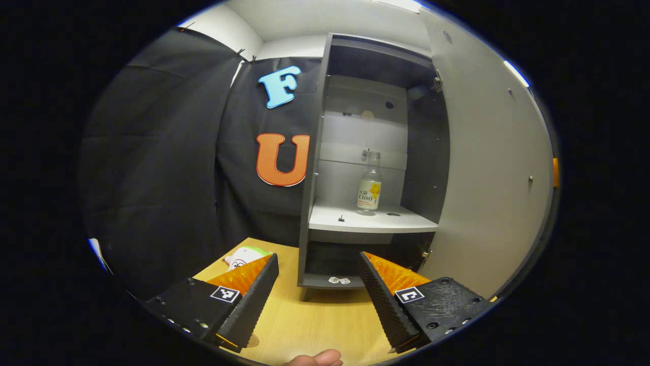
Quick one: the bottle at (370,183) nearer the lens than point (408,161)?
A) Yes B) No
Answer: A
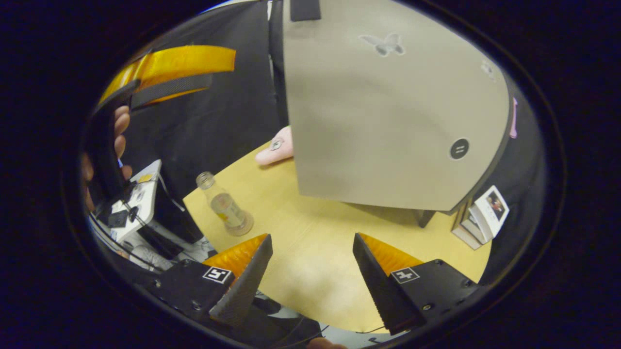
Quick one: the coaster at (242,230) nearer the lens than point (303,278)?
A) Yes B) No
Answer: B
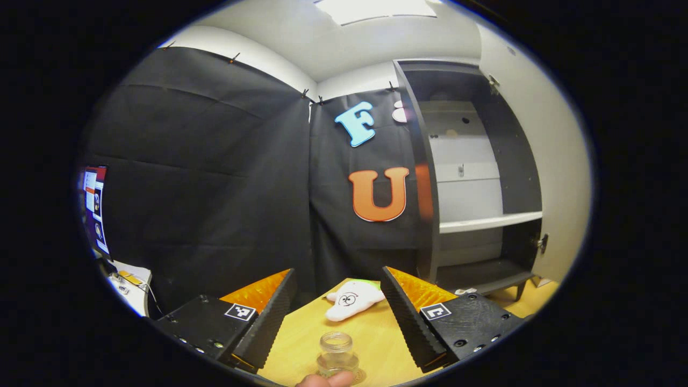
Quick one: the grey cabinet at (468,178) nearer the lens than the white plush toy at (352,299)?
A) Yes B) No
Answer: B
